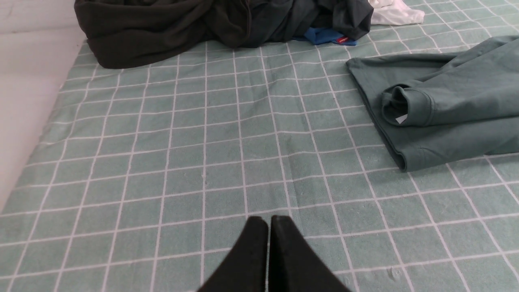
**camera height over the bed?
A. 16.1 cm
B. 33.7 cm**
B

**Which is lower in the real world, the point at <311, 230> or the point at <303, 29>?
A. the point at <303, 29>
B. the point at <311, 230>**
B

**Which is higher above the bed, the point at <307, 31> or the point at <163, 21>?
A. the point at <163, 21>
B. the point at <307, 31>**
A

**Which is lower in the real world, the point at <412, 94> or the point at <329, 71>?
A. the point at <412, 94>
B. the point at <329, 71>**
B

